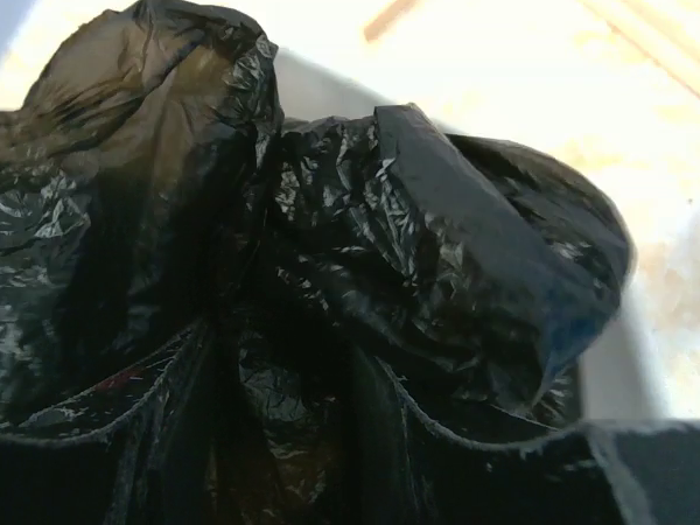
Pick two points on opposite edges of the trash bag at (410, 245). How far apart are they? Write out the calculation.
Actual span ≈ 7.7 cm
Endpoints: (275, 196), (609, 318)
Apparent span = √((609 - 275)² + (318 - 196)²) = 356 px
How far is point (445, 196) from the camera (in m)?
0.105
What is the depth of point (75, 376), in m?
0.105
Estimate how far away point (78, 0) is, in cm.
53.7
